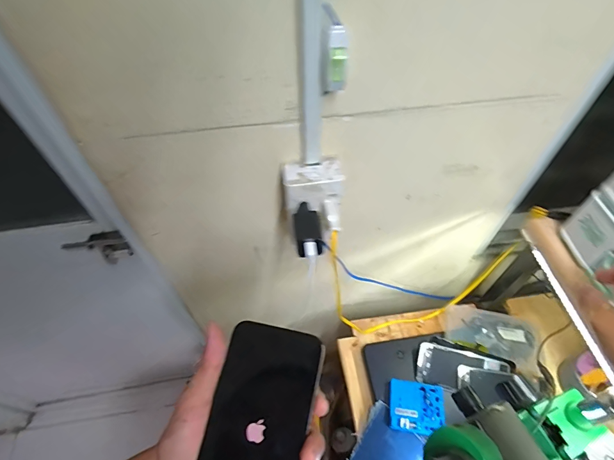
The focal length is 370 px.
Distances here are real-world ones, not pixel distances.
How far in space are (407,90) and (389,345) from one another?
1.575 ft

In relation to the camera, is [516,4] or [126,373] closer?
[516,4]

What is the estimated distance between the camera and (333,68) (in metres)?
0.32

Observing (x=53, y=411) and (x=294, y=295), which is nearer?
(x=294, y=295)

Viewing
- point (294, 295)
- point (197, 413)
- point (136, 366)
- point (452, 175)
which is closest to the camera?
point (197, 413)

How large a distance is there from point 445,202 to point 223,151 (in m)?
0.33

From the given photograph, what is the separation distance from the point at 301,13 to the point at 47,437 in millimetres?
1484

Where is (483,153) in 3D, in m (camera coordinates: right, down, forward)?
(0.225, -0.098, 0.466)

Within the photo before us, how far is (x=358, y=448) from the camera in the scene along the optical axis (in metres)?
0.61

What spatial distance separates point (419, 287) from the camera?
772 millimetres

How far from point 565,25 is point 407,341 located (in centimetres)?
53.5

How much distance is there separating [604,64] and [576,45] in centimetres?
4.6

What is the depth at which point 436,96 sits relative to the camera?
0.40 metres

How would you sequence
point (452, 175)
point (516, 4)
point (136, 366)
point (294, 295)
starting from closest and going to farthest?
1. point (516, 4)
2. point (452, 175)
3. point (294, 295)
4. point (136, 366)

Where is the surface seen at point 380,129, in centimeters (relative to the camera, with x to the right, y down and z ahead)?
(8.6, -11.8, 42.9)

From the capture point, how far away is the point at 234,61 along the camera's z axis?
0.33m

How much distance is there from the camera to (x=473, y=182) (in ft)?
1.68

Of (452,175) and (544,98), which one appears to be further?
(452,175)

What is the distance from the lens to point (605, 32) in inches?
14.30

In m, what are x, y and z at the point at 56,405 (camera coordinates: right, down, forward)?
(-0.802, 0.560, 1.163)

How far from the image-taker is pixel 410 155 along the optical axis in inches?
18.62

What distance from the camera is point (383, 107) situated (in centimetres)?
39.9

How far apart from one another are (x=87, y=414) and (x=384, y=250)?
1168 mm
